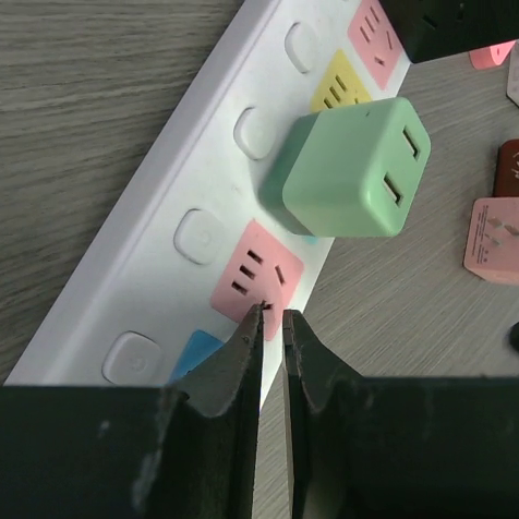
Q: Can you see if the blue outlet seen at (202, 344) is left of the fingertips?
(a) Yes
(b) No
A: a
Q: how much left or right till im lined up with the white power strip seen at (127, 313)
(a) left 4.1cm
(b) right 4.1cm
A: a
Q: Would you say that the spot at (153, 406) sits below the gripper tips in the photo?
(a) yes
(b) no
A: a
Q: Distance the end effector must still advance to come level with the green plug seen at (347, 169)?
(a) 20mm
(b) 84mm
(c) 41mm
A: a
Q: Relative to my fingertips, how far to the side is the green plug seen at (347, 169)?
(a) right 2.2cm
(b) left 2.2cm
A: a
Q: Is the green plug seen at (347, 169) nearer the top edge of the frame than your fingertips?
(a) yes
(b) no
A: a
